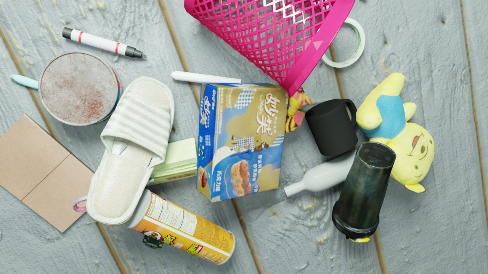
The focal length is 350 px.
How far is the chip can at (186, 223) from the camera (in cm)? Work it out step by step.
Edges: (136, 208), (232, 254)
Real span across the line of sight ≈ 20.8 cm
Span in the image = √((232 - 136)² + (254 - 208)²) = 106 px
Depth = focal length × real span / span in the image = 350 × 20.8 / 106 = 68.7 cm
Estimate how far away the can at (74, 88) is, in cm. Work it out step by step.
Edges: (38, 88), (120, 88)
Real span across the line of sight ≈ 14.6 cm
Span in the image = 120 - 38 = 82 px
Depth = focal length × real span / span in the image = 350 × 14.6 / 82 = 62.3 cm
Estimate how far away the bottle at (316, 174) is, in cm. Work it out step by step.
Edges: (283, 188), (354, 158)
Real span across the line of sight ≈ 16.1 cm
Span in the image = √((354 - 283)² + (188 - 158)²) = 77 px
Depth = focal length × real span / span in the image = 350 × 16.1 / 77 = 73.2 cm
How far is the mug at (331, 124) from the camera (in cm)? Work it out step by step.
Edges: (332, 99), (332, 157)
Real span across the line of sight ≈ 11.5 cm
Span in the image = 157 - 99 = 58 px
Depth = focal length × real span / span in the image = 350 × 11.5 / 58 = 69.4 cm
